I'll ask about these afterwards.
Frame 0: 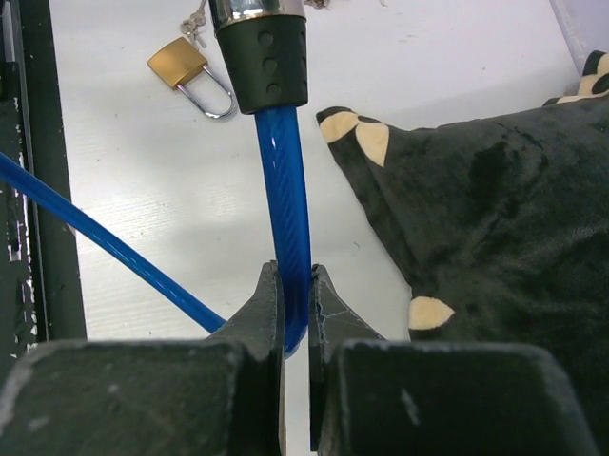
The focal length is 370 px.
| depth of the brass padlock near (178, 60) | 0.444 meters |
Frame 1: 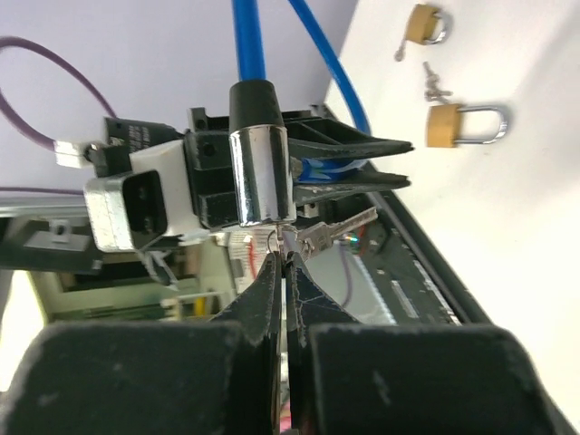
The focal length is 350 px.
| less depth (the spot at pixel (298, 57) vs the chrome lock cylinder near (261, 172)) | the chrome lock cylinder near (261, 172) |
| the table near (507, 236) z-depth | 0.412 meters |
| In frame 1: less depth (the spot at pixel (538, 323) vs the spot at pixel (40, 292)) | the spot at pixel (538, 323) |
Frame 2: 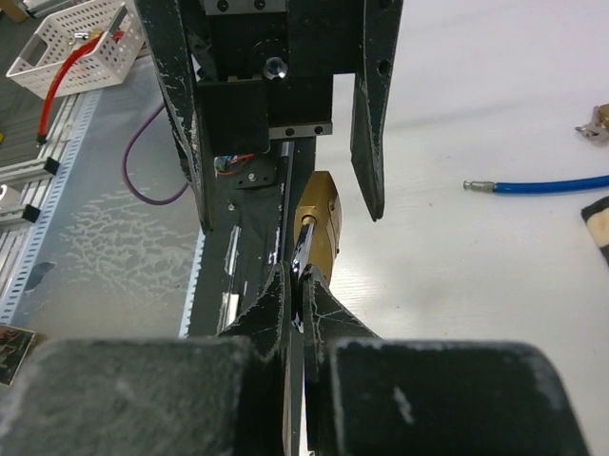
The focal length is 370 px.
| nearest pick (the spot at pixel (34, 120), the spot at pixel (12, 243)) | the spot at pixel (12, 243) |
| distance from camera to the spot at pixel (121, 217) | 0.612 meters |
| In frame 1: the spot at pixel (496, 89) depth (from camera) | 0.416 meters |
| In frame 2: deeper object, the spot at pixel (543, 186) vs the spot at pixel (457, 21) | the spot at pixel (457, 21) |
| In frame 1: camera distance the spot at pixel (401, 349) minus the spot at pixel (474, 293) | -0.425 meters |
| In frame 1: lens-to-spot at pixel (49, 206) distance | 0.804 meters |
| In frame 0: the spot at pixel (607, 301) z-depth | 0.256 meters |
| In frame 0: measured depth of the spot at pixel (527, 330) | 0.284 meters |
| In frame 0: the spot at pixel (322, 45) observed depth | 0.492 meters |
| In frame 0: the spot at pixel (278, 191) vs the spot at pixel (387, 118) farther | the spot at pixel (387, 118) |
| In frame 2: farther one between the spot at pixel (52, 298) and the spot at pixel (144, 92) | the spot at pixel (144, 92) |
